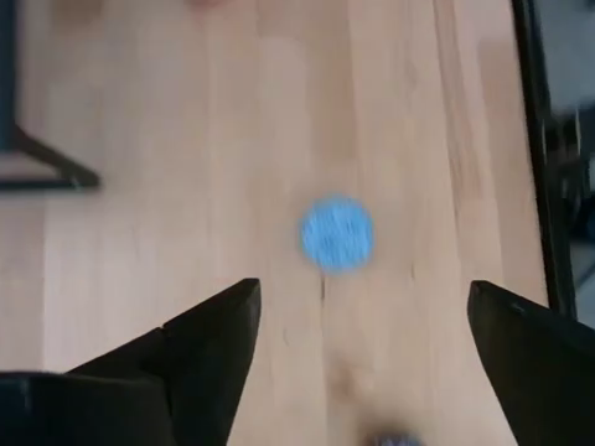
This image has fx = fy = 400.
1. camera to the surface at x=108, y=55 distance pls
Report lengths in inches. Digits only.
15.1
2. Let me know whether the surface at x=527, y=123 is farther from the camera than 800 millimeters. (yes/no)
No.
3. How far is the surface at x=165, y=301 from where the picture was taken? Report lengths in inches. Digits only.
14.1
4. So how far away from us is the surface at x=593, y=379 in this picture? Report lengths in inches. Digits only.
2.3
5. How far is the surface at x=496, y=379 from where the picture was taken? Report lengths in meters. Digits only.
0.088
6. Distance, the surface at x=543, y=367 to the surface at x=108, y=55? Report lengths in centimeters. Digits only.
42.4
